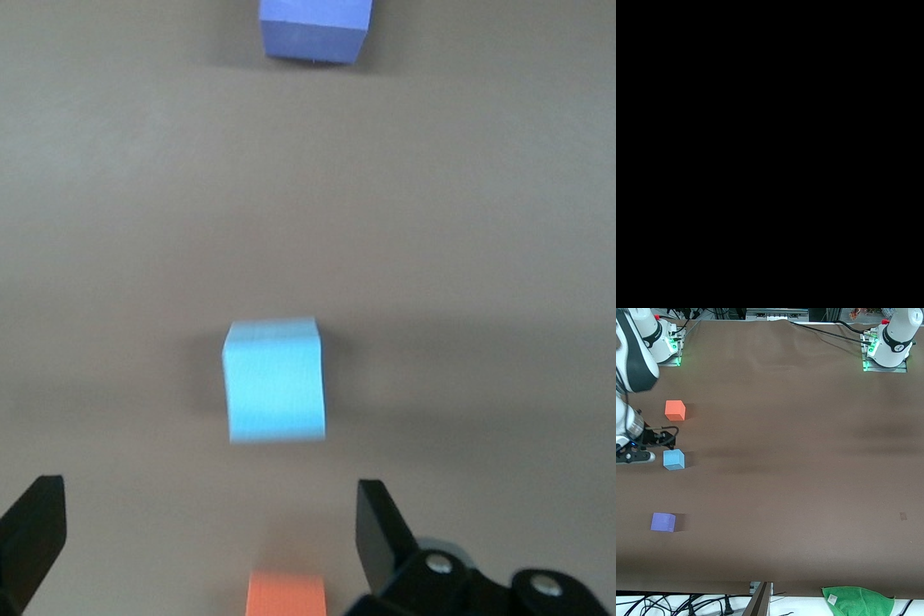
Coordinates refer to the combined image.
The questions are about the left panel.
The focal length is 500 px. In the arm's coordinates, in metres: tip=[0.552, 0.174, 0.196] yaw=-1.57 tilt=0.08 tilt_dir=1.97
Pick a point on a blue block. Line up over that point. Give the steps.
Blue block: at (273, 380)
Going straight down, the gripper lands at: (246, 375)
Gap right in the picture ~ 0.017 m
Gap up in the picture ~ -0.004 m
Picture right, in the arm's axes = (cos(yaw), sin(yaw)) = (cos(-1.57), sin(-1.57)) = (0.001, -1.000)
Picture up, in the arm's axes = (-sin(yaw), cos(yaw)) = (1.000, 0.001)
Move = gap right * picture right + gap up * picture up = 0.017 * (0.001, -1.000) + (-0.004) * (1.000, 0.001) = (-0.004, -0.017) m
Goal = tip + move = (0.552, 0.174) + (-0.004, -0.017) = (0.548, 0.157) m
Distance to move = sqrt((-0.004)**2 + (-0.017)**2) = 0.017 m
Lined up to begin with (within 0.02 m)? 0.017 < 0.02, so yes
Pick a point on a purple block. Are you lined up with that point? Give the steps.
Purple block: at (313, 29)
Going straight down, the gripper lands at: (246, 375)
Gap right in the picture ~ 0.040 m
Gap up in the picture ~ 0.196 m
Picture right, in the arm's axes = (cos(yaw), sin(yaw)) = (cos(-1.57), sin(-1.57)) = (0.001, -1.000)
Picture up, in the arm's axes = (-sin(yaw), cos(yaw)) = (1.000, 0.001)
Move = gap right * picture right + gap up * picture up = 0.040 * (0.001, -1.000) + 0.196 * (1.000, 0.001) = (0.196, -0.040) m
Goal = tip + move = (0.552, 0.174) + (0.196, -0.040) = (0.748, 0.134) m
Distance to move = sqrt(0.196**2 + (-0.040)**2) = 0.200 m
Lined up (within 0.02 m)? 0.200 >= 0.02, so no
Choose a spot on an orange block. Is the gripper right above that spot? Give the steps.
Orange block: at (286, 595)
Going straight down, the gripper lands at: (246, 375)
Gap right in the picture ~ 0.025 m
Gap up in the picture ~ -0.191 m
Picture right, in the arm's axes = (cos(yaw), sin(yaw)) = (cos(-1.57), sin(-1.57)) = (0.001, -1.000)
Picture up, in the arm's axes = (-sin(yaw), cos(yaw)) = (1.000, 0.001)
Move = gap right * picture right + gap up * picture up = 0.025 * (0.001, -1.000) + (-0.191) * (1.000, 0.001) = (-0.191, -0.025) m
Goal = tip + move = (0.552, 0.174) + (-0.191, -0.025) = (0.361, 0.149) m
Distance to move = sqrt((-0.191)**2 + (-0.025)**2) = 0.193 m
Lined up (within 0.02 m)? 0.193 >= 0.02, so no
